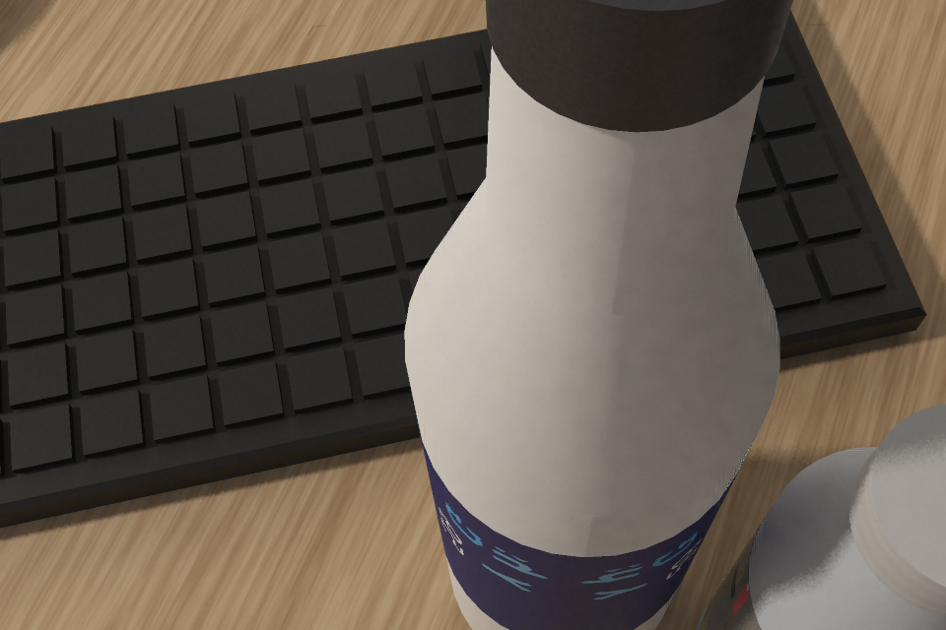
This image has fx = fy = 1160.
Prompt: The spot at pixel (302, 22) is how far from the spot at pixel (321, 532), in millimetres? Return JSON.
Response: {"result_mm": 179}

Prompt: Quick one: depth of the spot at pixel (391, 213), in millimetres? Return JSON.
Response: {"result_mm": 343}

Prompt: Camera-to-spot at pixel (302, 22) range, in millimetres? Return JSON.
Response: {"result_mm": 395}

